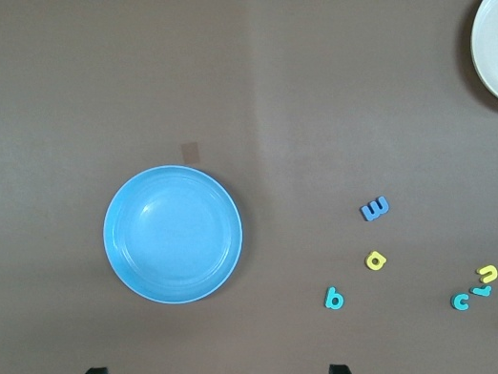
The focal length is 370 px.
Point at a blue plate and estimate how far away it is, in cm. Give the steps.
Location: (172, 224)
Edges: (104, 234), (241, 234)
Apparent span = 241 - 104 = 137 px
True span ~ 19.7 cm
Depth = focal length * true span / apparent span = 370 * 19.7 / 137 = 53.2 cm
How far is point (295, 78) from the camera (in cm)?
52.7
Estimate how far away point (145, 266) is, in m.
0.550
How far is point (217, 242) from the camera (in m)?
0.543
